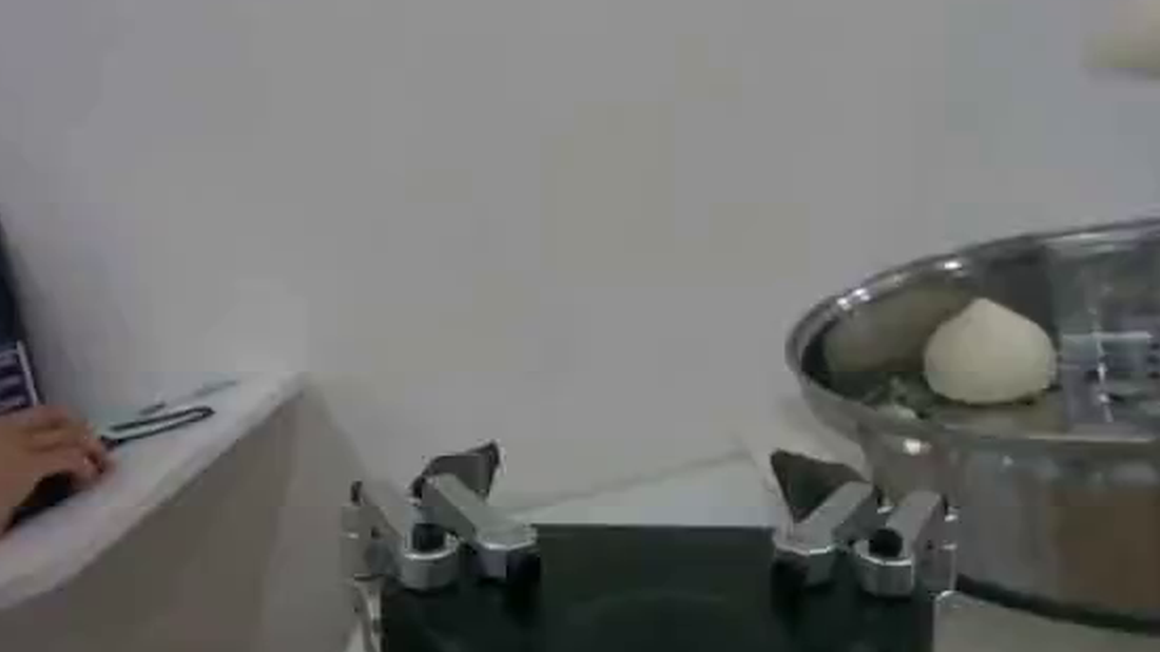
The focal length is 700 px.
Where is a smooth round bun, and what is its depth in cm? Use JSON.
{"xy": [990, 351], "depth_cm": 41.1}
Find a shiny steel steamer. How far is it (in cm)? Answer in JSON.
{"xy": [986, 501], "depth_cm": 25.0}
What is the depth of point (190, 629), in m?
0.853
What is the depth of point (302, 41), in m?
0.687
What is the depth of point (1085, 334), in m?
0.447
